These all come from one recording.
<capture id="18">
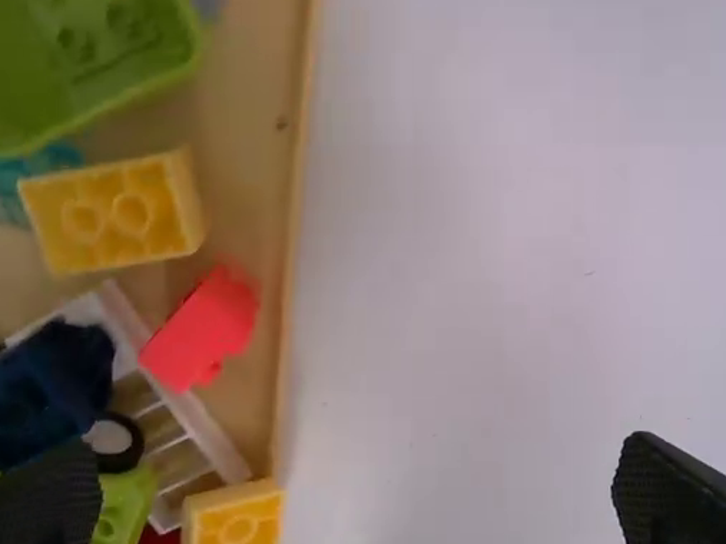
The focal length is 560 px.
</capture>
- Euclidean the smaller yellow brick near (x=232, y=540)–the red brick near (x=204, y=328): 8.1 cm
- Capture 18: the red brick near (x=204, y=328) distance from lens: 17.4 cm
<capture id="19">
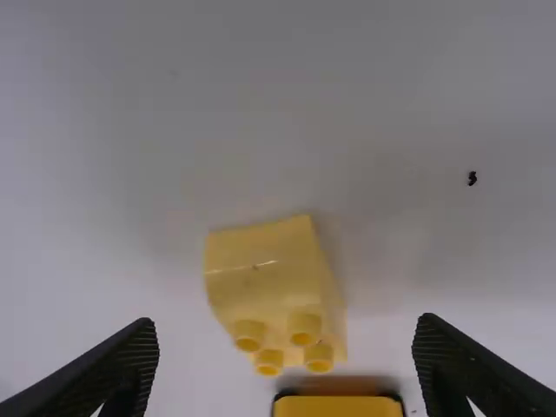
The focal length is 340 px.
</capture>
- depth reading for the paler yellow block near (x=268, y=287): 8.8 cm
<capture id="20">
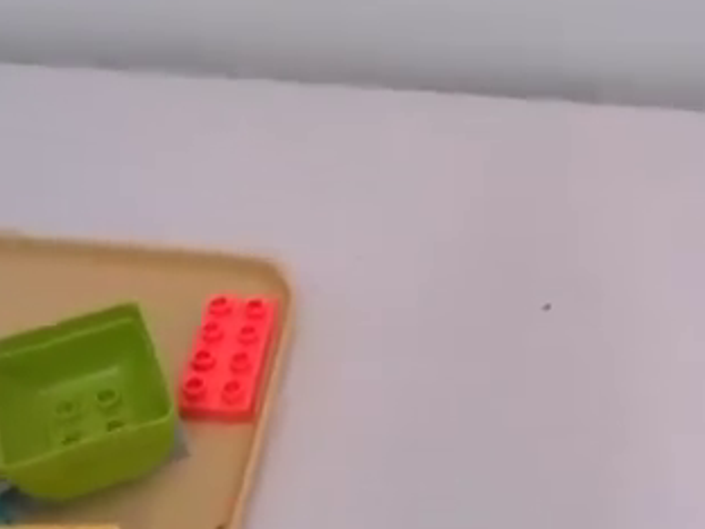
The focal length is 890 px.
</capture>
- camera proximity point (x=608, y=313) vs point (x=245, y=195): point (x=608, y=313)
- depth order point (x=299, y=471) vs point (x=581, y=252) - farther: point (x=581, y=252)
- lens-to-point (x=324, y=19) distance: 56.5 cm
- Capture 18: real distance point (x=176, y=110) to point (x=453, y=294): 11.5 cm
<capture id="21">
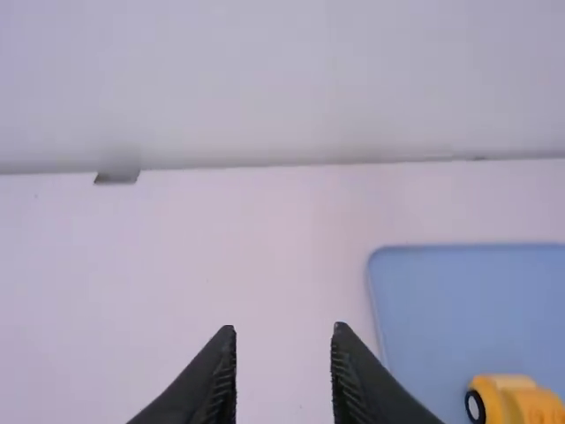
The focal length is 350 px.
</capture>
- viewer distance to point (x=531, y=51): 44.9 cm
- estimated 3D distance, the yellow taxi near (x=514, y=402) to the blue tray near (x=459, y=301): 12.6 cm
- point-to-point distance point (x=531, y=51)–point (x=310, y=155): 32.5 cm
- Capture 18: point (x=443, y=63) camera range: 18.1 cm
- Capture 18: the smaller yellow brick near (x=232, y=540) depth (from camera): 19.8 cm
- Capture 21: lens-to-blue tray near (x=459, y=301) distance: 37.7 cm
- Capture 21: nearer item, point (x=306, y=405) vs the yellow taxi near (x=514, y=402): the yellow taxi near (x=514, y=402)
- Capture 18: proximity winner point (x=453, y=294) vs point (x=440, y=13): point (x=440, y=13)
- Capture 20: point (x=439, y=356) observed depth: 39.7 cm
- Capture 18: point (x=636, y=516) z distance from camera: 8.9 cm
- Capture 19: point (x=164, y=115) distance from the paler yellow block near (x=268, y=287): 4.9 cm
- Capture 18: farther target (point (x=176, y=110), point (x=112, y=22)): point (x=176, y=110)
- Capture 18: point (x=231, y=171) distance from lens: 18.8 cm
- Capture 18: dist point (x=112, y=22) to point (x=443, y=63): 10.0 cm
